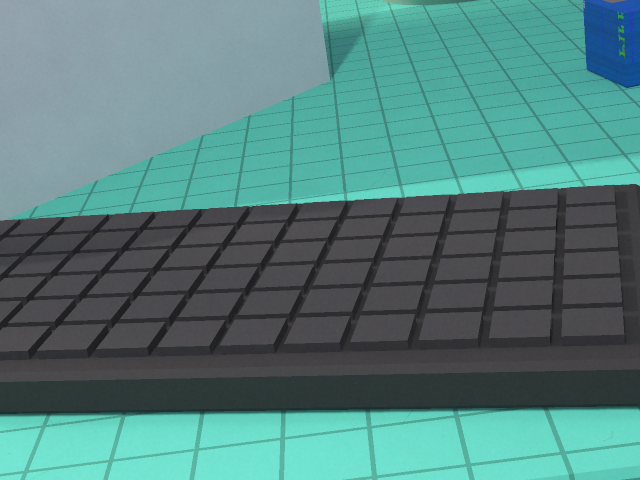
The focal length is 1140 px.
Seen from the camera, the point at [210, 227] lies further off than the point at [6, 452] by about 0.09 m.
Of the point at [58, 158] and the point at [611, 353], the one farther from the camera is the point at [58, 158].
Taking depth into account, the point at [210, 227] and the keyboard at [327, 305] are 0.09 m apart.
